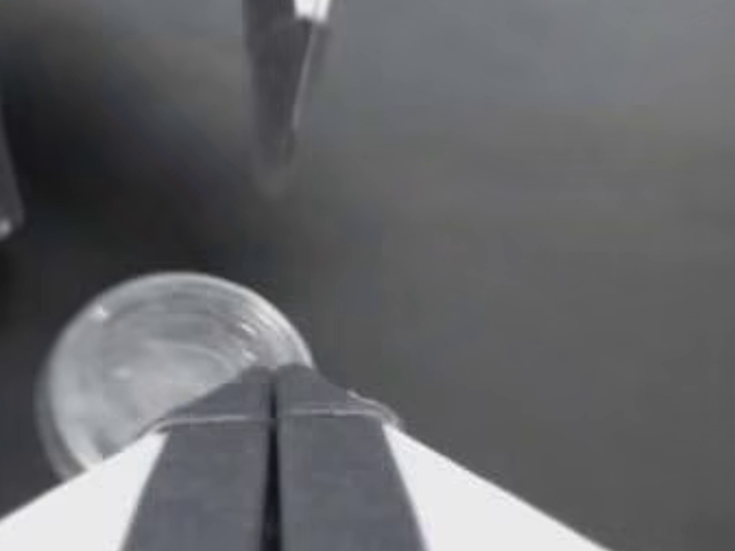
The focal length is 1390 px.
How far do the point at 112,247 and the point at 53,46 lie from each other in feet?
0.163

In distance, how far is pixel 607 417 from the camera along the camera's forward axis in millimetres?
274

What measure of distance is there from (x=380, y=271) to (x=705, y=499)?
3.03 inches

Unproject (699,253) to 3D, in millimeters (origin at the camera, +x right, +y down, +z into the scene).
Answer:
(70, -5, 300)

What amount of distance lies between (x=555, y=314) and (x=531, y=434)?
0.092ft

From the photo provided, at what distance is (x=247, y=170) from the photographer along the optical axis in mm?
284

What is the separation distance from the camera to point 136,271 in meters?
0.266

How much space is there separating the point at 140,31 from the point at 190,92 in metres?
0.018

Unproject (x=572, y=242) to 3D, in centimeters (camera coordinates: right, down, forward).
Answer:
(4.3, -0.7, 29.4)

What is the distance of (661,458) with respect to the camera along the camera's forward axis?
273 mm

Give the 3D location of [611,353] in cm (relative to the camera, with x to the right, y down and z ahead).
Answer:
(4.9, 1.6, 28.2)

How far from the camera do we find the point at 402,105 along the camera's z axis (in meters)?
0.302

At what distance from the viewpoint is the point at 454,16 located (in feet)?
1.046

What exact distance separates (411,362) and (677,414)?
0.179 feet

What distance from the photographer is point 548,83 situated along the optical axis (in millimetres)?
314

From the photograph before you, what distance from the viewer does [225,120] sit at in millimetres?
289

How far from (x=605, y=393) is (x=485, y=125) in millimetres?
66

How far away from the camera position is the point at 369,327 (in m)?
0.272
